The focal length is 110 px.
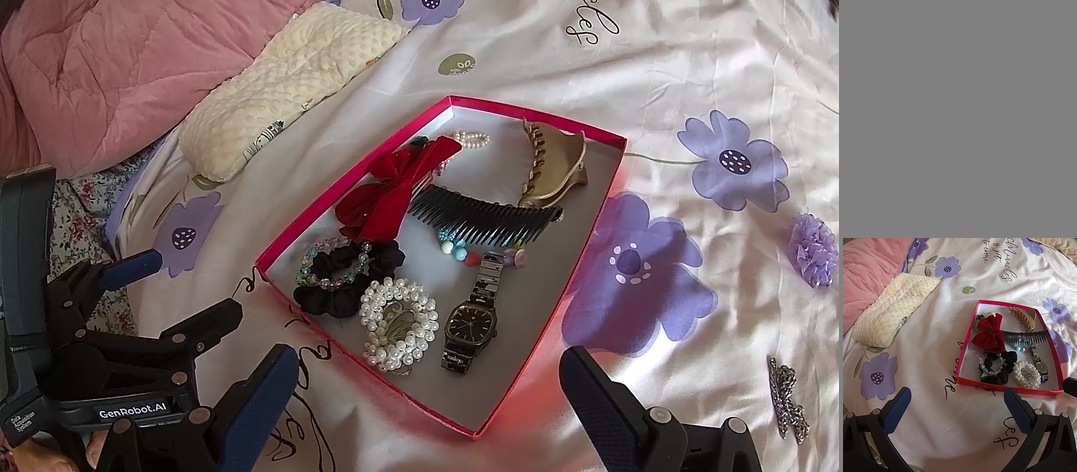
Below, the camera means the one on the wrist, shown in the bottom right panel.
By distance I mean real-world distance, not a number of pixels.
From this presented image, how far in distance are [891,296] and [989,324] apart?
442 millimetres

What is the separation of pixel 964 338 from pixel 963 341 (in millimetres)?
12

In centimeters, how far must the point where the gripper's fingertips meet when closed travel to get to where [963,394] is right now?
4.5

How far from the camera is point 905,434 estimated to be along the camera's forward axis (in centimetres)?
13.7

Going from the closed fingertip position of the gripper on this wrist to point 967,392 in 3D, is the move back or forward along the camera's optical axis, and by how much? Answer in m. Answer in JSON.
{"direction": "forward", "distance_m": 0.038}

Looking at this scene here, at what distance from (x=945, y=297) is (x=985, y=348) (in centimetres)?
29.4

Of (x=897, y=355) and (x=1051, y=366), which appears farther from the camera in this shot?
(x=897, y=355)

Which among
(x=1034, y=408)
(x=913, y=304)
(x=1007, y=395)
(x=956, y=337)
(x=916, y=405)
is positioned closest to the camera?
(x=1007, y=395)

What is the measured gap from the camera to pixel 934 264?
17.08 inches

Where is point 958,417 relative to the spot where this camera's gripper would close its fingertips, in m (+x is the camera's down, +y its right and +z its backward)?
(0.057, 0.002, -0.017)

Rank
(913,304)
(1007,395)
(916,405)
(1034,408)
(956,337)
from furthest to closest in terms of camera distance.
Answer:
(913,304) → (956,337) → (916,405) → (1034,408) → (1007,395)

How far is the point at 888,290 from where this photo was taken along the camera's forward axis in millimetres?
390

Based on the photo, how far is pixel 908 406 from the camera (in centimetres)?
16.7

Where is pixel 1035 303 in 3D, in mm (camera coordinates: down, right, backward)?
(-206, 304, -337)

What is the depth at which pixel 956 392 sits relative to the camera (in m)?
0.172

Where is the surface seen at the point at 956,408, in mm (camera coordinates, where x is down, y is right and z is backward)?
(80, -5, -155)

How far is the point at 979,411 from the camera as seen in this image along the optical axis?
0.473ft

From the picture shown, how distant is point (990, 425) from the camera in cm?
13.3

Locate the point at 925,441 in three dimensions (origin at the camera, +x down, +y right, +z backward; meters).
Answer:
(0.136, -0.053, -0.130)

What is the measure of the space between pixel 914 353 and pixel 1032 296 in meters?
0.497

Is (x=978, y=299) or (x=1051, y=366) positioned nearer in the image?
(x=1051, y=366)

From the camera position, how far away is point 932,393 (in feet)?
0.587

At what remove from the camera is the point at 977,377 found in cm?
19.7

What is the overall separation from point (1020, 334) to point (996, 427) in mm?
209

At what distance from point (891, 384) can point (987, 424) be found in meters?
0.204

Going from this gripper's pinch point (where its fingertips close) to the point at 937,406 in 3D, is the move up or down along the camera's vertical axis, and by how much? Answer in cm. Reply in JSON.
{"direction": "down", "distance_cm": 4.6}

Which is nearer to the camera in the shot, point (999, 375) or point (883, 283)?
point (999, 375)
